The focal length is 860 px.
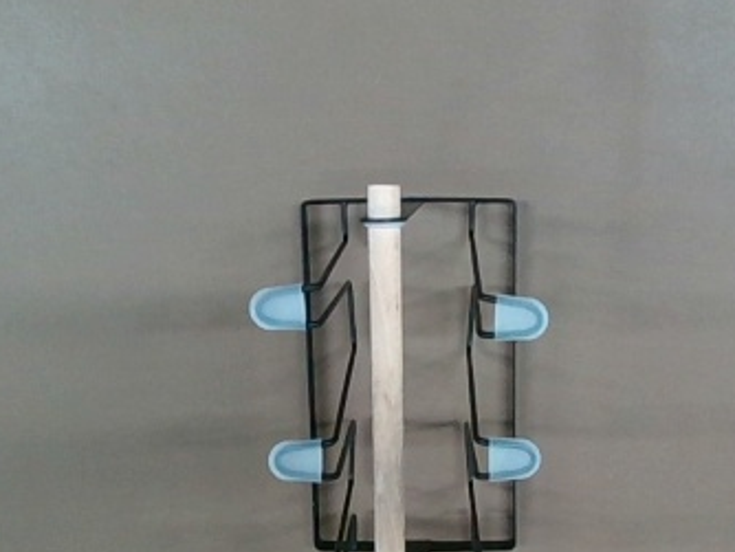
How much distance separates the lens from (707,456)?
52.8 centimetres

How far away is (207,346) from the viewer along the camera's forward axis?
557mm

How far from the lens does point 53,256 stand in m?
0.561

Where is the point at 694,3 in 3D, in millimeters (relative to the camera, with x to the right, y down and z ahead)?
(193, -162, 492)

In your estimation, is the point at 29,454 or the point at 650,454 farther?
the point at 29,454

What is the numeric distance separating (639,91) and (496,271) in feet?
0.456

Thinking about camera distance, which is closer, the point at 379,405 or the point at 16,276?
the point at 379,405

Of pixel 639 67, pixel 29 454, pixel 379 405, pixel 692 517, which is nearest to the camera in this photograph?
pixel 379 405

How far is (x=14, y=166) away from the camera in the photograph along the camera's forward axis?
1.823 feet

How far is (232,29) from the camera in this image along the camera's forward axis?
528mm

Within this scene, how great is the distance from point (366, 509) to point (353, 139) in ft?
0.784

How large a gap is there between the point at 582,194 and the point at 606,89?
0.064m

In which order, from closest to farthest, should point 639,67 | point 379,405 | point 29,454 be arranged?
point 379,405 → point 639,67 → point 29,454

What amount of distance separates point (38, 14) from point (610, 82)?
343 millimetres

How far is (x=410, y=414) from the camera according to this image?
54.7 centimetres

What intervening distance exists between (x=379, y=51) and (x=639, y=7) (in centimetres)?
15.6

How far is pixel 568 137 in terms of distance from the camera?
511mm

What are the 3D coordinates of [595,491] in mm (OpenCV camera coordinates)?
(150, 142, 540)

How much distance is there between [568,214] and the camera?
0.518 m

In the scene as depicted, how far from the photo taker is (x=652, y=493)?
21.08 inches

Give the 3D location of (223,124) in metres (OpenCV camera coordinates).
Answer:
(-0.085, -0.091, 0.536)

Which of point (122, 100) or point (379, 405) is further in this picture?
point (122, 100)

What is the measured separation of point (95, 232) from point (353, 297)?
0.539ft
